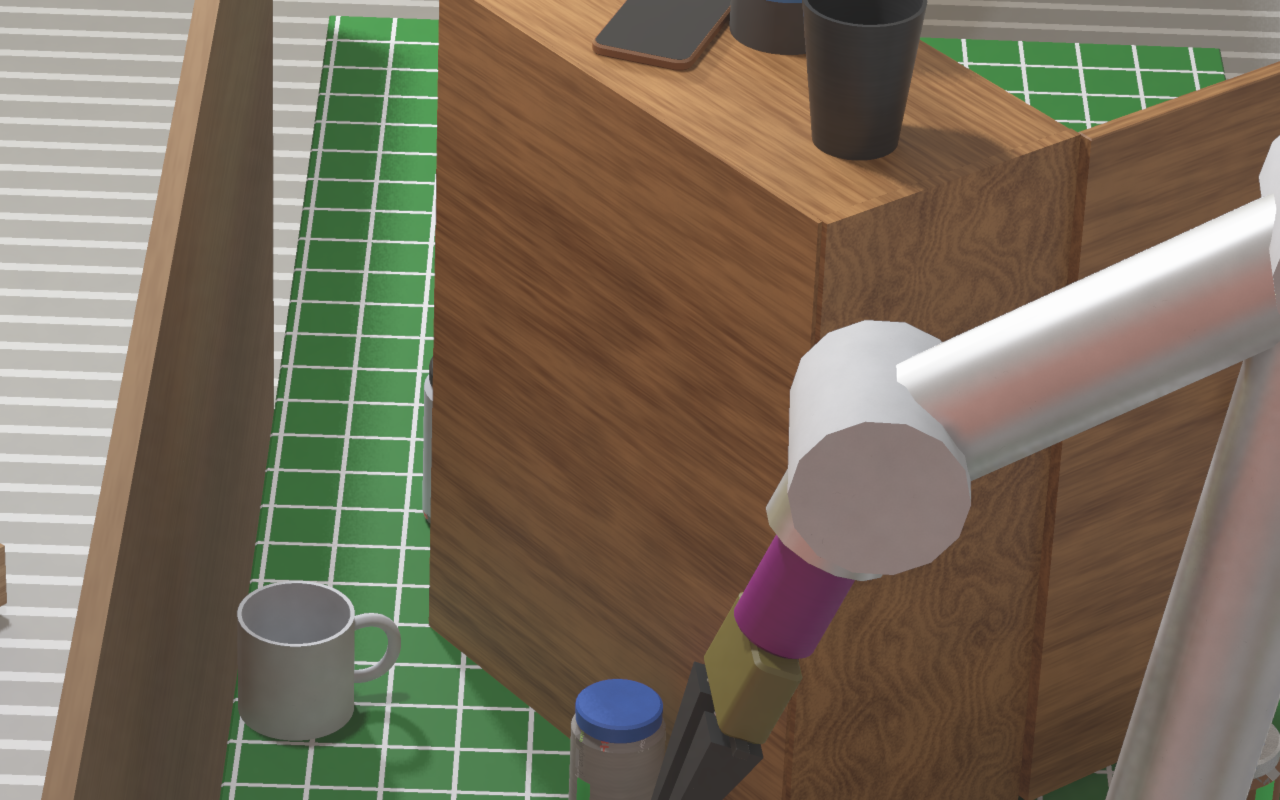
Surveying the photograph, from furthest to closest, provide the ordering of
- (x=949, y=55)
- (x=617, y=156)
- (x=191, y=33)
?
1. (x=949, y=55)
2. (x=191, y=33)
3. (x=617, y=156)

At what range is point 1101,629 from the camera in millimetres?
3535

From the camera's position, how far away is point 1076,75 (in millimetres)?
4555

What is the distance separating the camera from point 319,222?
14.003ft

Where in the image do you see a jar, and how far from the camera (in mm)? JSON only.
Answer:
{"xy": [616, 742], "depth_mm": 3428}

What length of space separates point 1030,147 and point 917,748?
46.7cm

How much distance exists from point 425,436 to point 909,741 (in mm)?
548

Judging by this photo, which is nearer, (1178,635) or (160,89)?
(1178,635)

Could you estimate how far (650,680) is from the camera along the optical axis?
3.509m

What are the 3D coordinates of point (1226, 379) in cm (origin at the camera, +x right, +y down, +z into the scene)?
(41.7, -1.5, 349.5)

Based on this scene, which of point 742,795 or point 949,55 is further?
point 949,55

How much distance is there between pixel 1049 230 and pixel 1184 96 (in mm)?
135

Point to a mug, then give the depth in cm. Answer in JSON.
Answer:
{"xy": [302, 659], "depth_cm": 357.3}

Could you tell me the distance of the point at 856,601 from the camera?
336.3 centimetres

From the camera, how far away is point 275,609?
364.4cm

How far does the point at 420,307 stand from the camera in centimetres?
415.0

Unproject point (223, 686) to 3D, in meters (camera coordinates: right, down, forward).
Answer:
(-0.364, 0.250, 4.290)

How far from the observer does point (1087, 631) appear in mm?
3525

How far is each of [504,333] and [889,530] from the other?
694 mm
